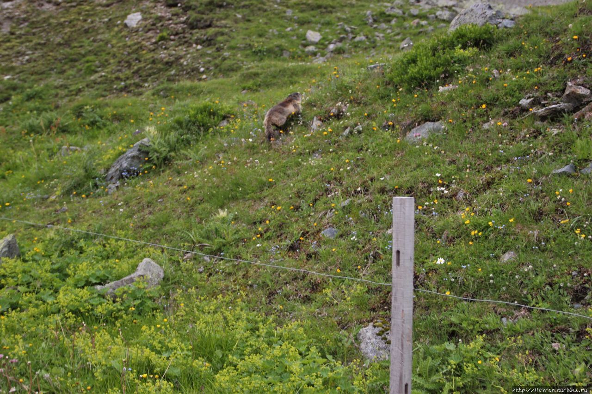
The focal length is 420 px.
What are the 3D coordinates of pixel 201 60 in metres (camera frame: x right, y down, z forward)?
(-3.43, -4.96, 15.18)

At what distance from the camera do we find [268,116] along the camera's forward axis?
9047 millimetres

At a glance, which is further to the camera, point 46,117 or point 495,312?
point 46,117

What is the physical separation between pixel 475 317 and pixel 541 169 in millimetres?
2385

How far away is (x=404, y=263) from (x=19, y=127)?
550 inches

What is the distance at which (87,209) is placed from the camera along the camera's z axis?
8594 mm

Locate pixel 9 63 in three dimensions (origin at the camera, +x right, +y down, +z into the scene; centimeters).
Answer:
(-1115, -517, 1623)

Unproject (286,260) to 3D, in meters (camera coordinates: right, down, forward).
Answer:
(-0.13, 0.88, 5.78)

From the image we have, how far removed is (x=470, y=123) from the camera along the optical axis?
21.7ft

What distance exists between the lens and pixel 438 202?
5562mm

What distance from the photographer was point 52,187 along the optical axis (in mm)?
10070

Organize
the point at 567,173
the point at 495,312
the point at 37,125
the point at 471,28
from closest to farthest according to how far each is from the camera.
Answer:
the point at 495,312
the point at 567,173
the point at 471,28
the point at 37,125

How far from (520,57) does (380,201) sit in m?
3.94

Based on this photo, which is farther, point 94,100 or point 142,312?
point 94,100

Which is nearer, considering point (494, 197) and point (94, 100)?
point (494, 197)

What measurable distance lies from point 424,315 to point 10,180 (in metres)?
10.7

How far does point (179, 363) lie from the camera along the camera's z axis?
394 cm

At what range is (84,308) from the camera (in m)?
5.22

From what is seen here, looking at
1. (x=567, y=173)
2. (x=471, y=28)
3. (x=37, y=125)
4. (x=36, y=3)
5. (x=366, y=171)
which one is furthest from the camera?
(x=36, y=3)

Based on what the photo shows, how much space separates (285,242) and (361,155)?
6.84 feet

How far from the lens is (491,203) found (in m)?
5.18

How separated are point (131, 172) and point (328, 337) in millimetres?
6945

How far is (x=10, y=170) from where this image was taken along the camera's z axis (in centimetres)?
1112
